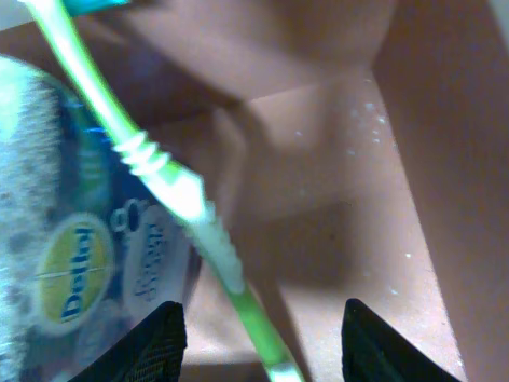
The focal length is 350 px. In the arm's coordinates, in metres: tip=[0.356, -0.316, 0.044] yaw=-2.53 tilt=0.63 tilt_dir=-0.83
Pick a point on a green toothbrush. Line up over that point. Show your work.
Green toothbrush: at (173, 182)
Where the gripper would land: (252, 315)
Offset right in the image ≈ -0.017 m
Offset up in the image ≈ 0.034 m
Image right, in the arm's axes = (cos(yaw), sin(yaw)) = (cos(-2.53), sin(-2.53)) = (-0.819, -0.574)
Image up, in the arm's axes = (-sin(yaw), cos(yaw)) = (0.574, -0.819)
Move = offset right · image right + offset up · image up = -0.017 · (-0.819, -0.574) + 0.034 · (0.574, -0.819) = (0.033, -0.018) m
Target = tip + move = (0.356, -0.316) + (0.033, -0.018) = (0.389, -0.334) m
Length of the move = √(0.033² + (-0.018)²) = 0.038 m
Already lined up (within 0.02 m)? 0.038 ≥ 0.02, so no
